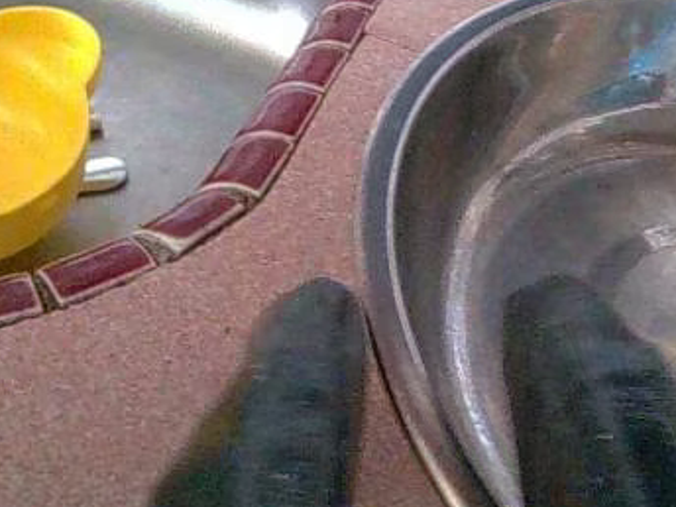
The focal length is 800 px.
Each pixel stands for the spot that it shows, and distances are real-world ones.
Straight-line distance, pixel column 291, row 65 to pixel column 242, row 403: 132 mm.
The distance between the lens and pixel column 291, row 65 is 194 mm.
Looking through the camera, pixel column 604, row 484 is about 62 mm away.
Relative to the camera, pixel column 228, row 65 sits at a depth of 398 mm.
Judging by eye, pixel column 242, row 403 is 76 mm from the camera.
